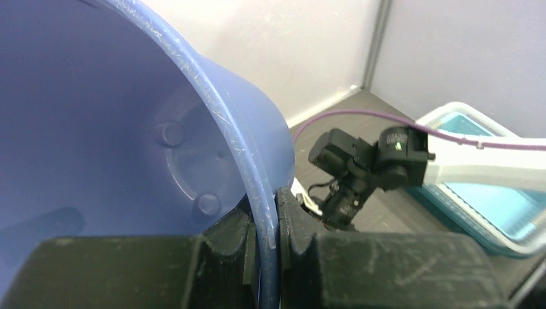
(1) Ranking the surface at <523, 50> and the surface at <344, 176> by distance from the camera, which comes out farther?
A) the surface at <523, 50>
B) the surface at <344, 176>
Solution: A
(2) Depth reading at the surface at <542, 103>?
A) 66.4 cm
B) 41.7 cm
Solution: A
(3) From the camera, how far is the surface at <297, 218>?
A) 5.3 cm
B) 9.4 cm
Solution: B
(4) Next, the distance between the surface at <297, 218> and the surface at <530, 108>.
A) 192.0 cm
B) 88.2 cm
Solution: B
(5) is the surface at <530, 108> behind the surface at <50, 95> depth-wise
A) Yes
B) No
Solution: A
